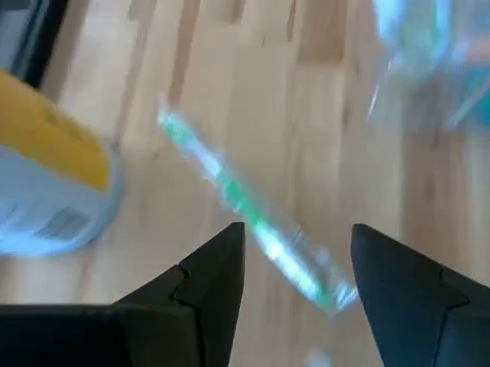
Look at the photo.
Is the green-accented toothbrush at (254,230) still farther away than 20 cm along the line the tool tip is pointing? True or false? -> false
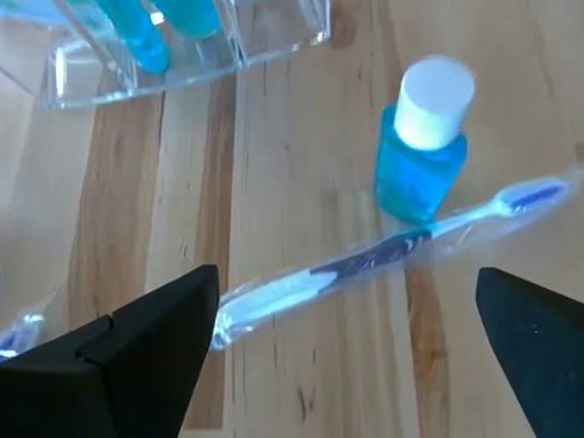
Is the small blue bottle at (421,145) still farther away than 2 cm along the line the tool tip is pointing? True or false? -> true
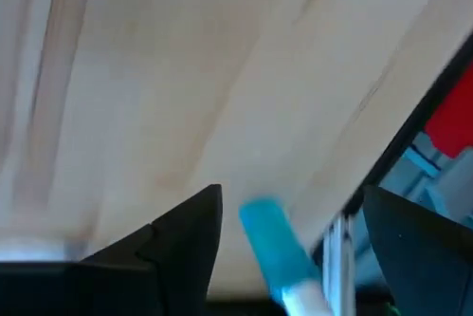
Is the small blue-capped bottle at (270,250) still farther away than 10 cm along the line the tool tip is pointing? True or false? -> false
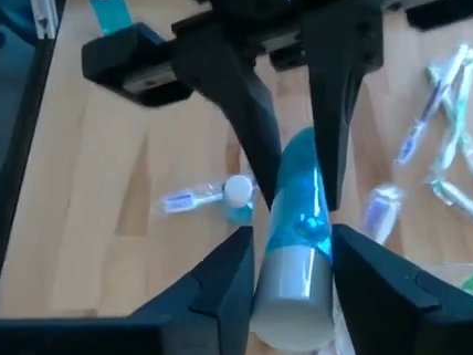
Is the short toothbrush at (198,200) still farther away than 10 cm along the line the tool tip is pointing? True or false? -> true
